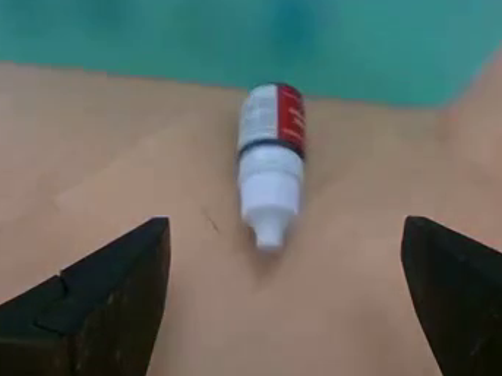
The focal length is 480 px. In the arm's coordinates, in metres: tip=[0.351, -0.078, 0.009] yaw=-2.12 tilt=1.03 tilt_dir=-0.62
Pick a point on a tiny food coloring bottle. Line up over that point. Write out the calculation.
Tiny food coloring bottle: pixel (271, 149)
Where the gripper would land: (266, 254)
Error right in the picture: about 0.001 m
Error up in the picture: about 0.024 m
Picture right, in the arm's axes = (cos(yaw), sin(yaw)) = (cos(-2.12), sin(-2.12)) = (-0.522, -0.853)
Picture up, in the arm's axes = (-sin(yaw), cos(yaw)) = (0.853, -0.522)
Move = error right * picture right + error up * picture up = 0.001 * (-0.522, -0.853) + 0.024 * (0.853, -0.522) = (0.020, -0.013) m
Goal = tip + move = (0.351, -0.078) + (0.020, -0.013) = (0.371, -0.091) m
Length of the move = sqrt(0.020^2 + (-0.013)^2) = 0.024 m
Already lined up (within 0.02 m)? 0.024 >= 0.02, so no
